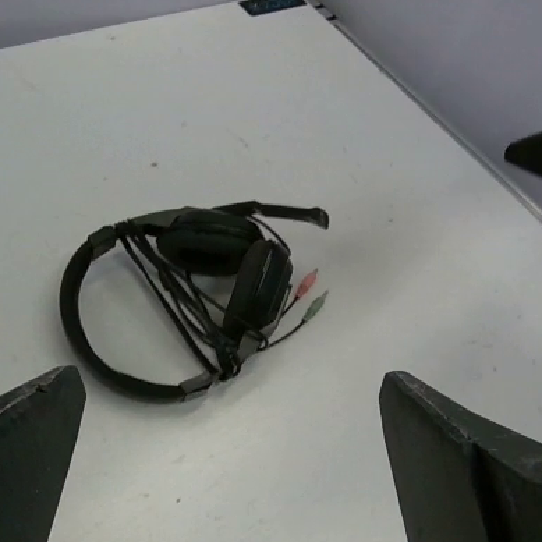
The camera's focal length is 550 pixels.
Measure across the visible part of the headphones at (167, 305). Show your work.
Physical size ≈ 22.7 cm
Endpoints: (62, 316), (304, 292)
Size in the image = √((304 − 62)² + (316 − 292)²) = 243 px
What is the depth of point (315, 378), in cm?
49.3
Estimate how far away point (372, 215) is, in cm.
61.3
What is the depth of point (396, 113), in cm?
71.9
